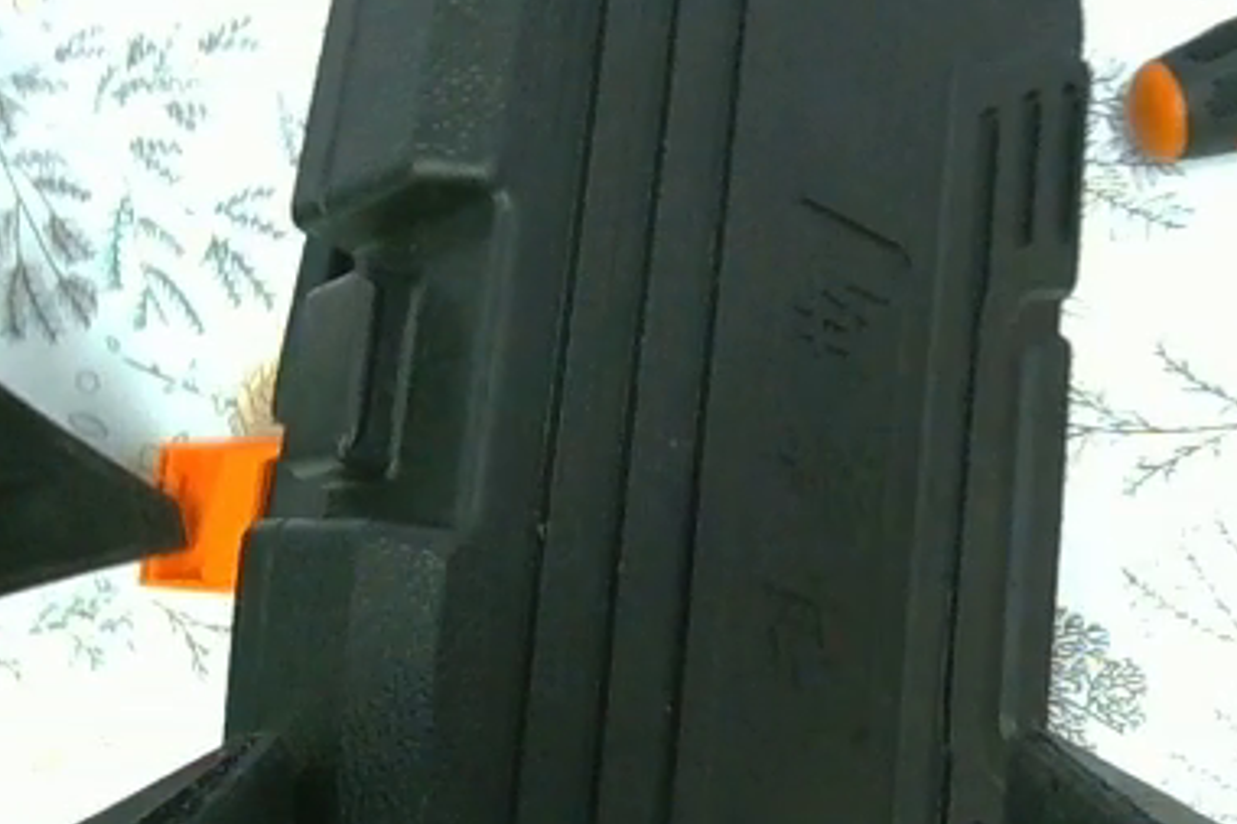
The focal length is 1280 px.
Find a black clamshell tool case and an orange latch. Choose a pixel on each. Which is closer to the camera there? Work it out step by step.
Black clamshell tool case: at (646, 600), depth ~ 16.3 cm
Orange latch: at (219, 480), depth ~ 30.1 cm
Compare the depths: 16.3 < 30.1
Answer: black clamshell tool case
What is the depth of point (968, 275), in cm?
20.5
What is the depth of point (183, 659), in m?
0.313
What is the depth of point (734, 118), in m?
0.172
